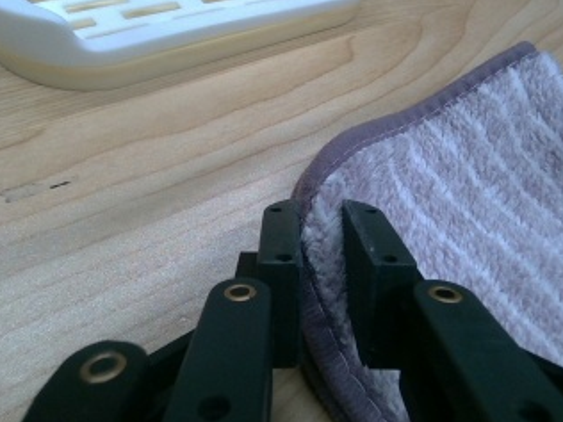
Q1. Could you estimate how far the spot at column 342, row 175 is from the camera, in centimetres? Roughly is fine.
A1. 11 cm

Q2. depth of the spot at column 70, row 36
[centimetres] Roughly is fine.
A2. 12 cm

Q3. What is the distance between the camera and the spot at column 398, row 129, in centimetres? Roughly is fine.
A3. 13 cm

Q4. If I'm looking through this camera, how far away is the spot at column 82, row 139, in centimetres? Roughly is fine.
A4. 12 cm

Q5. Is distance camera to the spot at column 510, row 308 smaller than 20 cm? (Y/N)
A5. Y

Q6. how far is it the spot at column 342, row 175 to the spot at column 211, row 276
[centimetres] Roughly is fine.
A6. 5 cm

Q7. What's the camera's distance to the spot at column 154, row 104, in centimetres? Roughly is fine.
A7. 14 cm

